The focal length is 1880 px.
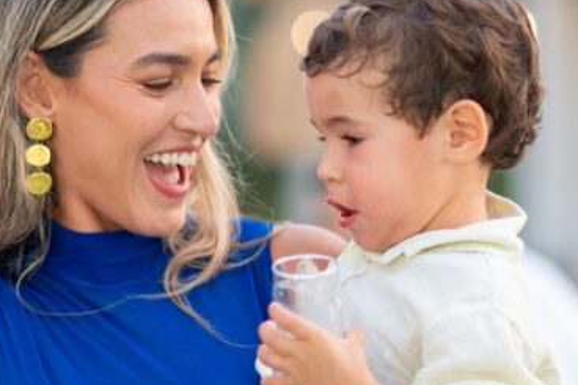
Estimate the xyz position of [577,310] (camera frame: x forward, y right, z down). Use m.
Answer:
(3.94, 0.60, 0.25)

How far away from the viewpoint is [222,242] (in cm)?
249

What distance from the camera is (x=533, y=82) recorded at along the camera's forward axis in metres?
2.22

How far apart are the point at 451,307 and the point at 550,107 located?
12854mm

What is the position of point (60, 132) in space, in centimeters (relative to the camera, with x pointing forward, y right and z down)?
(247, -30, -8)

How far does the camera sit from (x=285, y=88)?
6.43m

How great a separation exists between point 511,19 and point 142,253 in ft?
1.99

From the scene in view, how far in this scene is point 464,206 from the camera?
2193 millimetres

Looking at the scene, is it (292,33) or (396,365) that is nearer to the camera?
(396,365)

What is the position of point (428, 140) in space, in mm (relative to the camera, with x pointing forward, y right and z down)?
(2154, 158, -59)

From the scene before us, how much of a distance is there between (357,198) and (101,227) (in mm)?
480

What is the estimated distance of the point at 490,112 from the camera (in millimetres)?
2179

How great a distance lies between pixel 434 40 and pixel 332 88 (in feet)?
0.43

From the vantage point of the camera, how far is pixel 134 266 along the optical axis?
2.47 metres

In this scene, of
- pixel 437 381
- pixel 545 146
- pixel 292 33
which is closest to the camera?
pixel 437 381

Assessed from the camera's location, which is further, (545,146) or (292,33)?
(545,146)

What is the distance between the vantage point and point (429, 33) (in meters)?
2.12

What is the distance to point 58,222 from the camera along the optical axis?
2516mm

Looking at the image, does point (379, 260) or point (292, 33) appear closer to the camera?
point (379, 260)

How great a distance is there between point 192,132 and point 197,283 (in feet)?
0.70

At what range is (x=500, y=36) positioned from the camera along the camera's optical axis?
2.17 m

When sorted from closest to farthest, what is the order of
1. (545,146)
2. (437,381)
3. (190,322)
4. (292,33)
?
(437,381) < (190,322) < (292,33) < (545,146)

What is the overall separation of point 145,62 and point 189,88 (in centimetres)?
7
